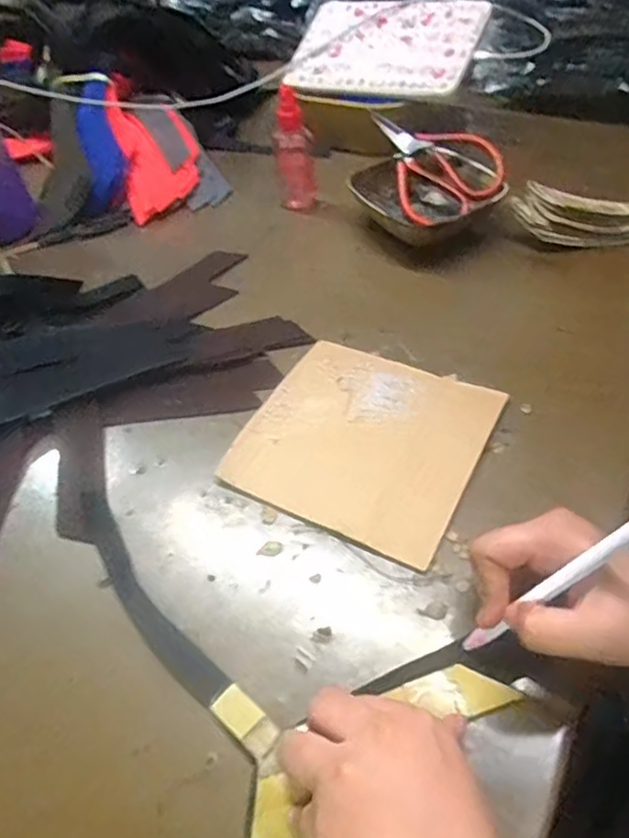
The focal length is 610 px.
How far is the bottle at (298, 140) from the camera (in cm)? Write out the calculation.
Endpoints: (287, 85), (299, 211)
Physical size ≈ 13.0 cm
Size in the image = sqrt((299 - 287)^2 + (211 - 85)^2) = 127 px
Depth = focal length * physical size / size in the image = 610 * 13.0 / 127 = 62.4 cm
